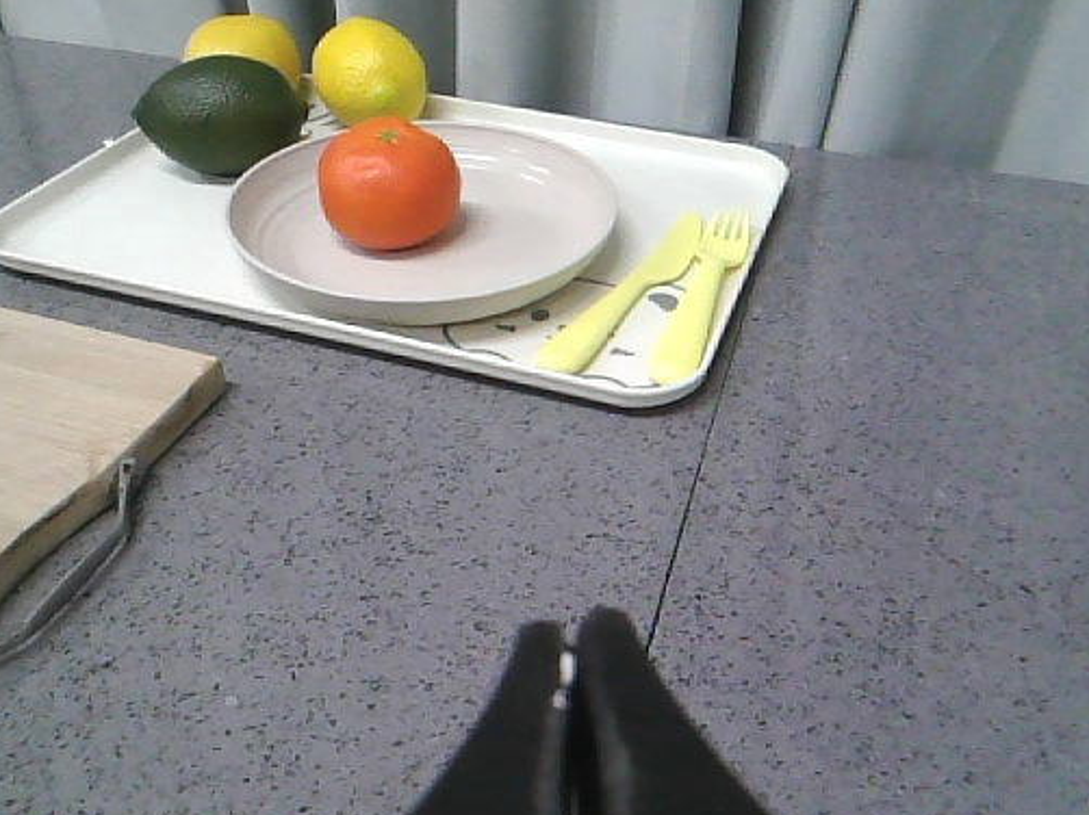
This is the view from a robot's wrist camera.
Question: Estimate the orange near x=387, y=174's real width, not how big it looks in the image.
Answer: 6.9cm

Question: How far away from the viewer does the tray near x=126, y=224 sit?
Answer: 57.2cm

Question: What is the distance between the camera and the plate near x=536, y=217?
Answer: 59.2cm

